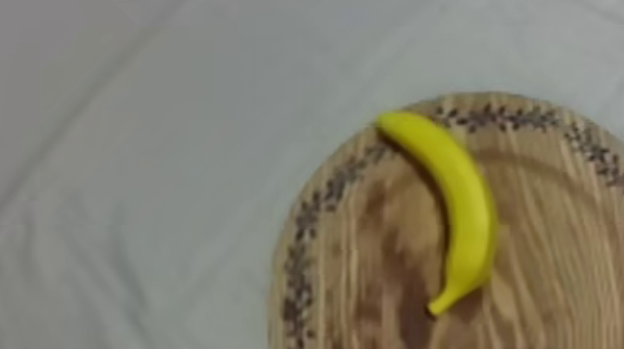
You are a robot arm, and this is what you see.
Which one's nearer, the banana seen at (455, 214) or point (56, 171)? banana seen at (455, 214)
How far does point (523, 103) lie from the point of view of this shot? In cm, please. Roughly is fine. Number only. 47
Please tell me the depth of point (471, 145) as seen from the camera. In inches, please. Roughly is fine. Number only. 18
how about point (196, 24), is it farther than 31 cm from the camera Yes.
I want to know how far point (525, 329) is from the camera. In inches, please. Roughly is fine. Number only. 16
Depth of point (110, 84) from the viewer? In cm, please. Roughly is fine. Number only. 60
